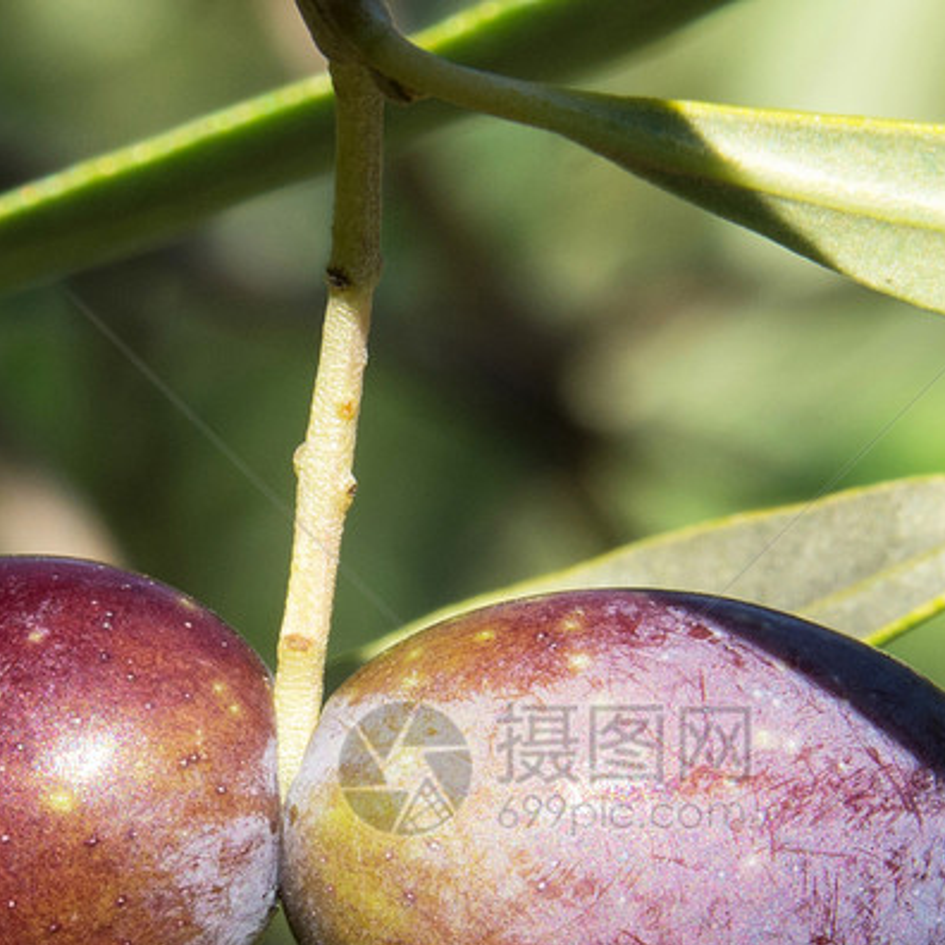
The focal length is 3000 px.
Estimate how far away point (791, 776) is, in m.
0.090
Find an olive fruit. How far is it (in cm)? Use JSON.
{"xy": [647, 855], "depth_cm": 8.9}
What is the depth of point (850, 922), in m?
0.090
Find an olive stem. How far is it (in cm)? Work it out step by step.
Pixel: (332, 411)
Opposite edges: (289, 783), (361, 68)
Span in pixels = sqrt((361 - 289)**2 + (783 - 68)**2) = 719 px
Actual span ~ 2.2 cm
Depth = focal length * actual span / span in pixels = 3000 * 2.2 / 719 = 9.2 cm
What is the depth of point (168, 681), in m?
0.092
